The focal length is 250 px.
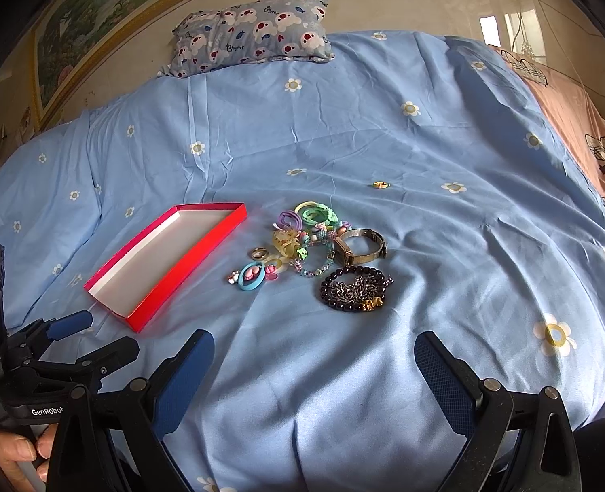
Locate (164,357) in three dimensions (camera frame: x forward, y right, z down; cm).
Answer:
(19.6, -13.5, 10.4)

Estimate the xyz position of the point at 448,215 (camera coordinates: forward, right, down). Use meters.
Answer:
(0.291, 0.195, -0.043)

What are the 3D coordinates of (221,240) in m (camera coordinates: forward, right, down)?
(0.389, -0.132, -0.009)

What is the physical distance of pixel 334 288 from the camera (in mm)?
240

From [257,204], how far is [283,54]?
0.494 m

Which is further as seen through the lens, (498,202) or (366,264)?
(498,202)

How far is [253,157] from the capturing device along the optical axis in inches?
24.85

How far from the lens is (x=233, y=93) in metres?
0.617

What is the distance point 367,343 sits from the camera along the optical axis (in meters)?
0.172

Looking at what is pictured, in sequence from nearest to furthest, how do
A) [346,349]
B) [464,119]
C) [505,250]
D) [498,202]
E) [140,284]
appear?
[346,349] → [505,250] → [498,202] → [140,284] → [464,119]

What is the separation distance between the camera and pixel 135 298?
0.311 m

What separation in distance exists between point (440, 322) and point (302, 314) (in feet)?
0.397

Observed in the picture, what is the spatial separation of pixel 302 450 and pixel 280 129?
0.671 meters

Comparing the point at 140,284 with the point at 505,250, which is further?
the point at 140,284

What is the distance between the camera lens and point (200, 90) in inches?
24.22

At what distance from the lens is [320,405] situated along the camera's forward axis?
0.142 m

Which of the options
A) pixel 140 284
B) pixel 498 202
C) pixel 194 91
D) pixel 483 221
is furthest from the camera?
pixel 194 91

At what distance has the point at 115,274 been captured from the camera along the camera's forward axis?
0.383m

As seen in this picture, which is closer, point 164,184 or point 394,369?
point 394,369

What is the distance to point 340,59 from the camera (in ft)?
1.812

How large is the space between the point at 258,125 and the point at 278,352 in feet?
2.039

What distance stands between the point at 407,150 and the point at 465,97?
0.275 meters

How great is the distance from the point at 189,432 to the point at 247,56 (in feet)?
2.768
